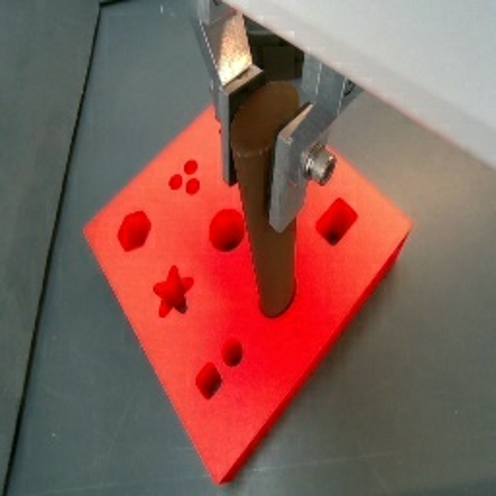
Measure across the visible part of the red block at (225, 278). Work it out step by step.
Physical size ≈ 23.8 cm
Opposite edges: (116, 196), (323, 353)
Size in pixels = sqrt((323 - 116)^2 + (353 - 196)^2) = 260 px
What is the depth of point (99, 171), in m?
0.409
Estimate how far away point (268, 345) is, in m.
0.245
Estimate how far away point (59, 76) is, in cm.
44.7
